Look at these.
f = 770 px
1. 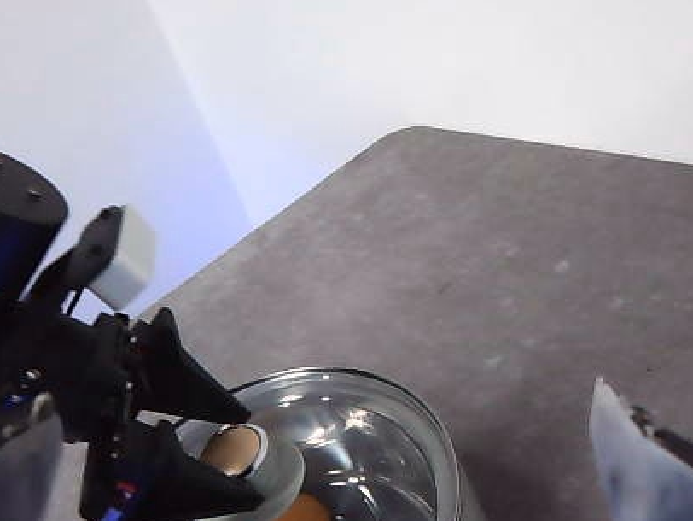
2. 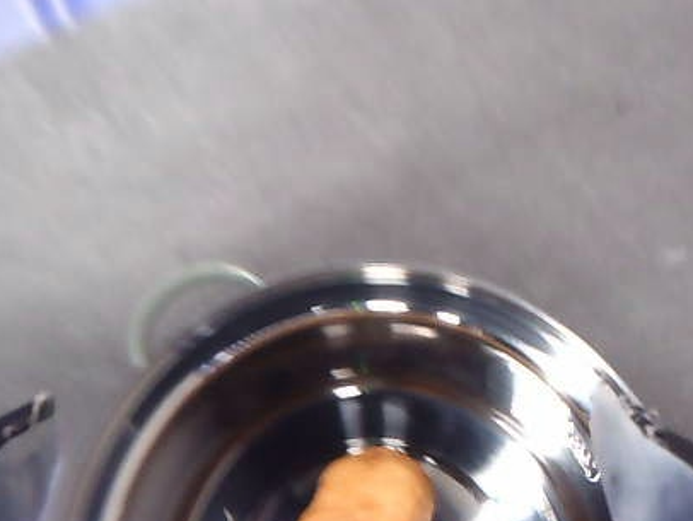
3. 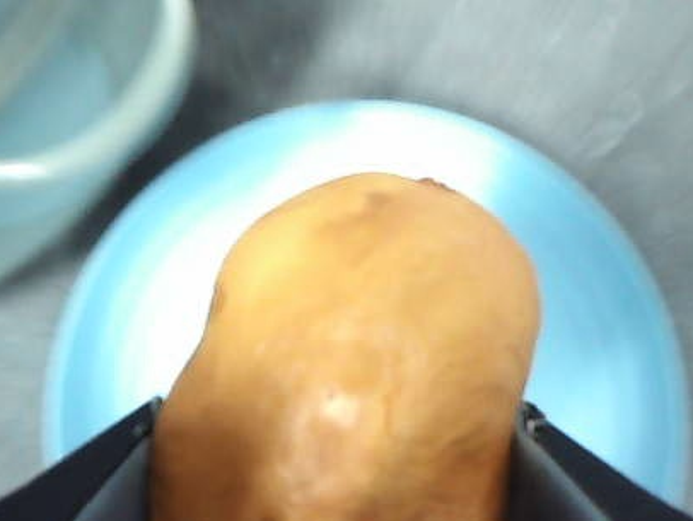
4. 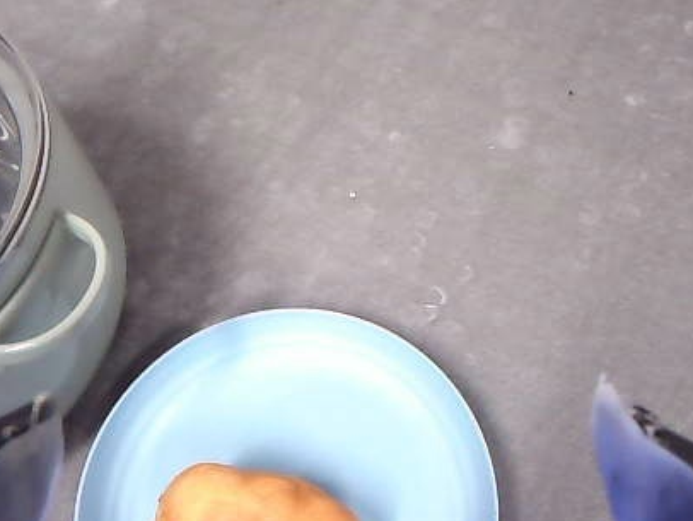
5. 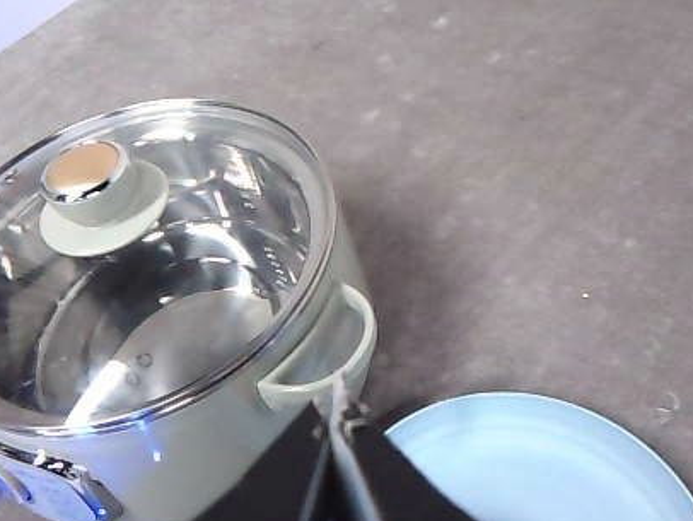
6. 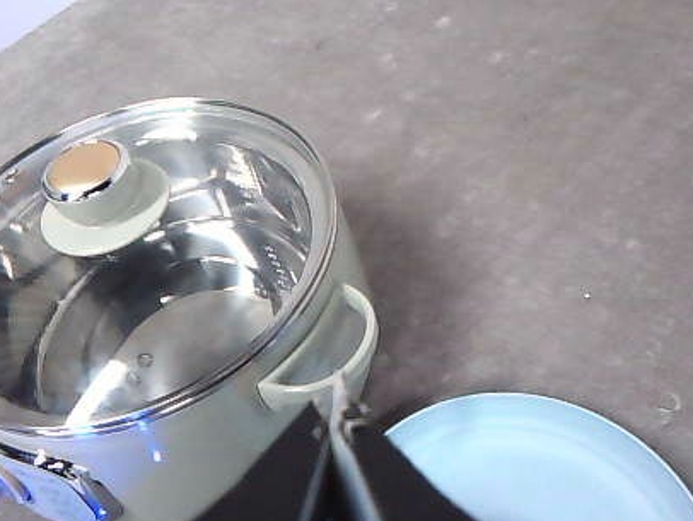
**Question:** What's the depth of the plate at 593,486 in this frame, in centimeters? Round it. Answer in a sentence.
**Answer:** From the viewpoint of this photo, the plate at 593,486 is 42cm away.

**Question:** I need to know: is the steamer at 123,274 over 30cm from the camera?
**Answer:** yes

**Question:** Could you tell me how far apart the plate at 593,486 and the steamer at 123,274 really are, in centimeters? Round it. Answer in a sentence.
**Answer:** In the real scene, the plate at 593,486 and the steamer at 123,274 are separated by 33cm, point to point.

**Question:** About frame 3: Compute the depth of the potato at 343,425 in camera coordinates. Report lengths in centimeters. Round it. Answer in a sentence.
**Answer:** The potato at 343,425 is at a depth of 9cm.

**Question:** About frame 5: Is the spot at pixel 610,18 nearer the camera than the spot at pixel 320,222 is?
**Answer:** no

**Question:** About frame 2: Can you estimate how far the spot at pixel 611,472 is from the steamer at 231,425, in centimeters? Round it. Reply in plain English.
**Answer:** Straight-line distance, the steamer at 231,425 to the spot at pixel 611,472: 27cm.

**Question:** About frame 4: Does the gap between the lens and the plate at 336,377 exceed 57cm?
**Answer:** no

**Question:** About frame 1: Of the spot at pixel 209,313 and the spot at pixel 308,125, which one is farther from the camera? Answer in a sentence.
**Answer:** When the spot at pixel 308,125 and the spot at pixel 209,313 are compared by camera distance, the farther is the spot at pixel 308,125.

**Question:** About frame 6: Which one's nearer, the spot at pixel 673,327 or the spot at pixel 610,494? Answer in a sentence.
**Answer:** Weighing the spot at pixel 673,327 against the spot at pixel 610,494 for camera distance, the nearer is the spot at pixel 610,494.

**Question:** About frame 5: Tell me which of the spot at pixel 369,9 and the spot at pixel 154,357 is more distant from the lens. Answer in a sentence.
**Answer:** In terms of distance to the camera, between the spot at pixel 369,9 and the spot at pixel 154,357 the larger belongs to the spot at pixel 369,9.

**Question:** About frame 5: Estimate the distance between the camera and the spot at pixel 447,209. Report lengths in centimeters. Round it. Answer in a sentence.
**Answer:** In camera coordinates, the spot at pixel 447,209 has a depth of 58cm.

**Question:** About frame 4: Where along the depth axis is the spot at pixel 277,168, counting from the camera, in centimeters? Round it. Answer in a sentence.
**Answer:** The estimated depth of the spot at pixel 277,168 from the camera is 49cm.

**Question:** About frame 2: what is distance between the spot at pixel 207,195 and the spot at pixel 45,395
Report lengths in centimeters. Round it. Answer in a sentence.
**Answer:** Measured in 3D, the distance from the spot at pixel 207,195 to the spot at pixel 45,395 is 17cm.

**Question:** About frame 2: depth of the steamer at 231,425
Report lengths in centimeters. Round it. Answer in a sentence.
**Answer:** Seen from the camera, the steamer at 231,425 lies at a depth of 37cm.

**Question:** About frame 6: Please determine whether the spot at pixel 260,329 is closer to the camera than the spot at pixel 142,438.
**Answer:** no

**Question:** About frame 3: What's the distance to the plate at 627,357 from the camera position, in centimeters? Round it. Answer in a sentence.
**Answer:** The depth of the plate at 627,357 is 26cm.

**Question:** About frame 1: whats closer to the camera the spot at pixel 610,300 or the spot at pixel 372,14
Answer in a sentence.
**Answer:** Of the spot at pixel 610,300 and the spot at pixel 372,14, the shallower in depth is the spot at pixel 610,300.

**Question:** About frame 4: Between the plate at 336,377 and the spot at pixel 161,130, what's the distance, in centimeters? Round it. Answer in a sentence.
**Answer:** A straight line from the plate at 336,377 to the spot at pixel 161,130 would be 22cm long.

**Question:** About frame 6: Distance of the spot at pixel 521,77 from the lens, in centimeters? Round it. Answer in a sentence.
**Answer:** The distance between the lens and the spot at pixel 521,77 is 67cm.

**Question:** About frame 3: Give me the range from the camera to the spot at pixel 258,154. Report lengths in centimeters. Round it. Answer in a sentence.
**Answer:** The estimated depth of the spot at pixel 258,154 from the camera is 26cm.

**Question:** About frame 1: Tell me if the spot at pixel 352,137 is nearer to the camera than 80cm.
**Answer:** no

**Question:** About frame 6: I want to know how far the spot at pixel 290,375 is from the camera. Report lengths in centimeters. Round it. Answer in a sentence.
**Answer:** The spot at pixel 290,375 appears at a camera distance of 38cm.

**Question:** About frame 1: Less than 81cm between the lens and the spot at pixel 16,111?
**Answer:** no

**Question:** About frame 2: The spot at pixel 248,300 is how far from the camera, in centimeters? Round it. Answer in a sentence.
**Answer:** Seen from the camera, the spot at pixel 248,300 lies at a depth of 34cm.

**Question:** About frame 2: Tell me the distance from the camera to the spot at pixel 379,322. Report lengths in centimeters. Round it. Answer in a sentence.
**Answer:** In camera coordinates, the spot at pixel 379,322 has a depth of 35cm.

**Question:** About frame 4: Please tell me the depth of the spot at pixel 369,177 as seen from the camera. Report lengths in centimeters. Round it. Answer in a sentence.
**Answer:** Looking through the camera, the spot at pixel 369,177 is about 49cm away.

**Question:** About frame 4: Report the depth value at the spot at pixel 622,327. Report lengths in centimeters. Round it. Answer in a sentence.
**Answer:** The spot at pixel 622,327 sits 43cm from the camera.

